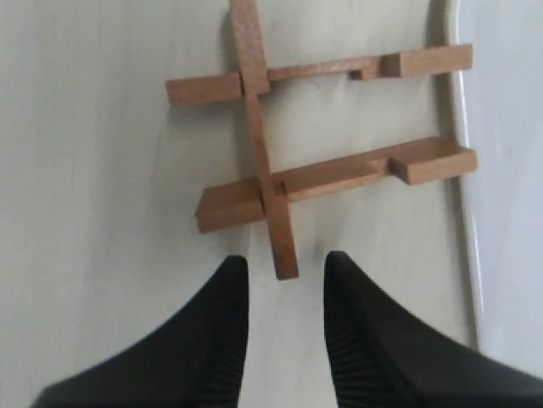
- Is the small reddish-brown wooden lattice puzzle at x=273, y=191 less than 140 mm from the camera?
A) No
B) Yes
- B
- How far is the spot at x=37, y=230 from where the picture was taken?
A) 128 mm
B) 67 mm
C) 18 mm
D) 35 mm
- A
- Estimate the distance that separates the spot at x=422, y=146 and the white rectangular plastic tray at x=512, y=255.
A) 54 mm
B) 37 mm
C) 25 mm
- A
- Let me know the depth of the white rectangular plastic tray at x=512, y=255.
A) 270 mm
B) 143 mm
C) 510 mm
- B
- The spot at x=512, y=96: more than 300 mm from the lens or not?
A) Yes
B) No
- B
